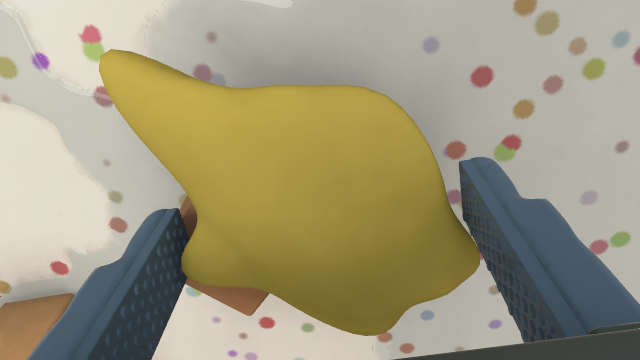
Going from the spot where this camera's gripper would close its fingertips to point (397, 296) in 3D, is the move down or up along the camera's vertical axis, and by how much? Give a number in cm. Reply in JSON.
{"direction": "down", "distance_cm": 2.4}

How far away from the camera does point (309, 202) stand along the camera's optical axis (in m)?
0.128

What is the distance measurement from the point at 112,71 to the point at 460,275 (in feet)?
0.379

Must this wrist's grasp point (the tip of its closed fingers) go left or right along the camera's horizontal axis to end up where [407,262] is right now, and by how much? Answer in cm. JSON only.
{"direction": "right", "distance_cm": 2.5}

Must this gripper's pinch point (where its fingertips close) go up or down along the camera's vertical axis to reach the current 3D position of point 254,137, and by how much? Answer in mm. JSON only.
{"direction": "up", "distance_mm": 21}

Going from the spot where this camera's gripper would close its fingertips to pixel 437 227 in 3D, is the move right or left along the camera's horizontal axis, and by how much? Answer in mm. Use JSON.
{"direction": "right", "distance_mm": 34}

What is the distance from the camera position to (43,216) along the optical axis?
0.722 feet

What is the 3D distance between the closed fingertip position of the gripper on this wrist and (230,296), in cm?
4.7

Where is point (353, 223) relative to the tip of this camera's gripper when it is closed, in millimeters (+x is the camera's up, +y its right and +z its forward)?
(-2, 9, -20)

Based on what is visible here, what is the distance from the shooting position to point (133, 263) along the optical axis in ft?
0.412

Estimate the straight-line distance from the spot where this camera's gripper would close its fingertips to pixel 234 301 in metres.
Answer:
0.048

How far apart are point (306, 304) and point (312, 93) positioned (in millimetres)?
61

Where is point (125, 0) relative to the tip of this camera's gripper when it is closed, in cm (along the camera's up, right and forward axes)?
(7.5, -7.0, 2.1)

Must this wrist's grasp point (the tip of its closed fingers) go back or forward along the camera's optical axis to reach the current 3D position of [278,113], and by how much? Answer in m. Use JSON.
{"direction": "back", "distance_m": 0.030}

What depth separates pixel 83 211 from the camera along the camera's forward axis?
0.218 m

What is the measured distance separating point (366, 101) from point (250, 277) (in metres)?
0.060

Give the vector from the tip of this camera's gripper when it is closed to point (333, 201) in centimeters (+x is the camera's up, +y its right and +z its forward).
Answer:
(0.4, 0.4, -2.2)

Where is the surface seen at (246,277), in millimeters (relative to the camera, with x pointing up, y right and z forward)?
(-28, -21, 140)

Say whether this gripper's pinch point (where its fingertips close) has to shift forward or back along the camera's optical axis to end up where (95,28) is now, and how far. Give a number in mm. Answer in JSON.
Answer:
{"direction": "forward", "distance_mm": 26}

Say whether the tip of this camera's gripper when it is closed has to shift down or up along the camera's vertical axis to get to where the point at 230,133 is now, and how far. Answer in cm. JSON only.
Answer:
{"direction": "up", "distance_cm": 2.2}
